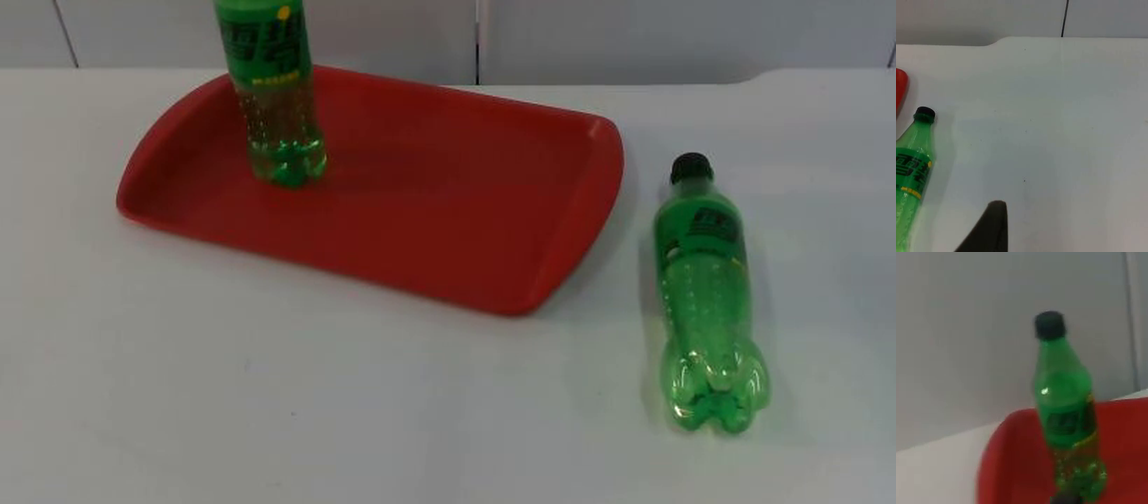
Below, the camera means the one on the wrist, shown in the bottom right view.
- Does the width of the upright bottle at <1065, 409> exceed 4 cm?
- yes
